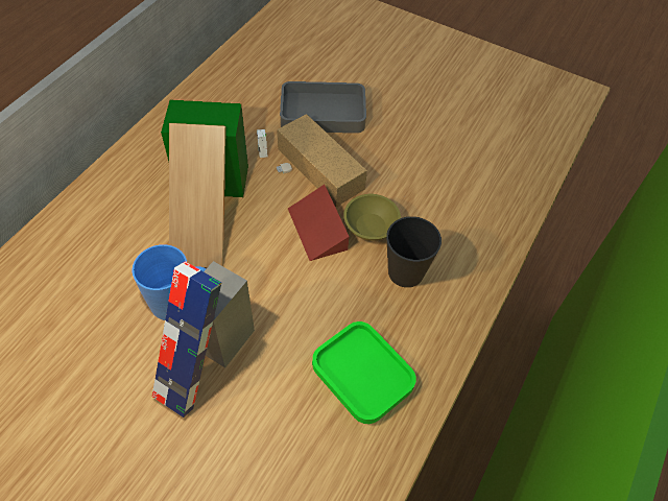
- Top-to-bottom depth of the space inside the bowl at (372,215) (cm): 2.8
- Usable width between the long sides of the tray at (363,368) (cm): 10.2
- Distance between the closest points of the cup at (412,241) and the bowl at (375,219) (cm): 2.4
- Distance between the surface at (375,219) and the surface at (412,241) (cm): 10.1
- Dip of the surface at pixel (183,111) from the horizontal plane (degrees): 0
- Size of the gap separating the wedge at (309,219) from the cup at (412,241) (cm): 7.2
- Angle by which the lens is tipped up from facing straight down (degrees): 34
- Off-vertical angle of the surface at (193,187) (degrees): 44
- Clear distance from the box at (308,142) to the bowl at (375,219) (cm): 2.4
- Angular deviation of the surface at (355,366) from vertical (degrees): 90
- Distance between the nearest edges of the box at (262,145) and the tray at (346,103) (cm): 6.4
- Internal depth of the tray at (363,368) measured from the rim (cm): 1.2
